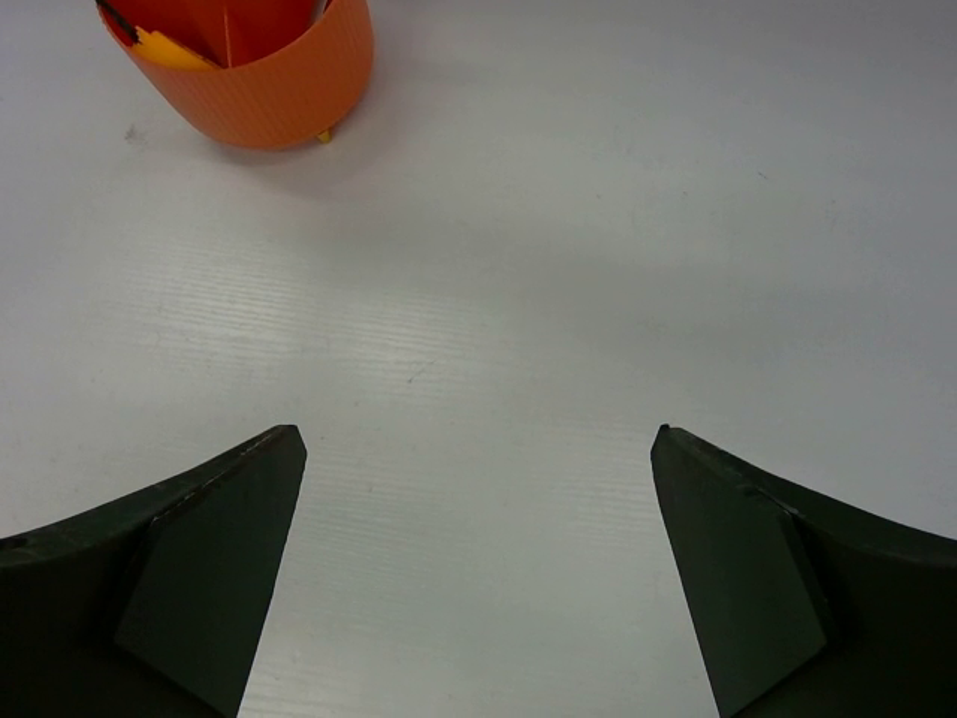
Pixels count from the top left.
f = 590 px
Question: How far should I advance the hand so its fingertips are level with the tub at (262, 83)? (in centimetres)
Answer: About 25.0 centimetres, forward only.

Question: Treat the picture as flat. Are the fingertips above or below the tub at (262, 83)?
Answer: The fingertips appear below the tub at (262, 83) in the picture.

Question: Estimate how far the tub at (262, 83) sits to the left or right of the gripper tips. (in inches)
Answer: Roughly 4.8 inches left.

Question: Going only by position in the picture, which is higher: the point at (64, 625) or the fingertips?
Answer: The fingertips are higher in the picture.

